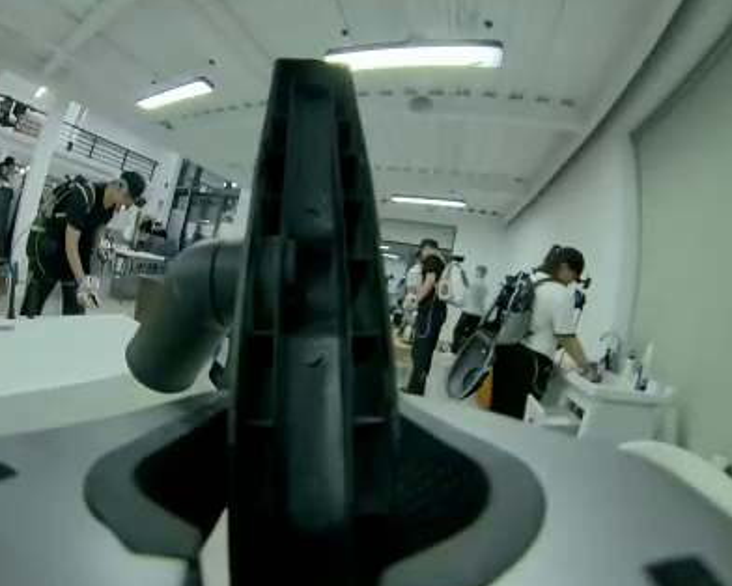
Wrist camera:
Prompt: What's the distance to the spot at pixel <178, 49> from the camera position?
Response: Around 1.66 m.

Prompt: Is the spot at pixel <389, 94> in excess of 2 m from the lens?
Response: Yep.

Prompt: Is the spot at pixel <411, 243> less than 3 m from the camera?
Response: Nope.

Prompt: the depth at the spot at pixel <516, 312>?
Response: Somewhere near 1.57 m.

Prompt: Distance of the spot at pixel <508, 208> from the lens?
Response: 4.56 m from the camera.

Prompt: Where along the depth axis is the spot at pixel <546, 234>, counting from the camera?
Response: Estimated at 3.31 m.

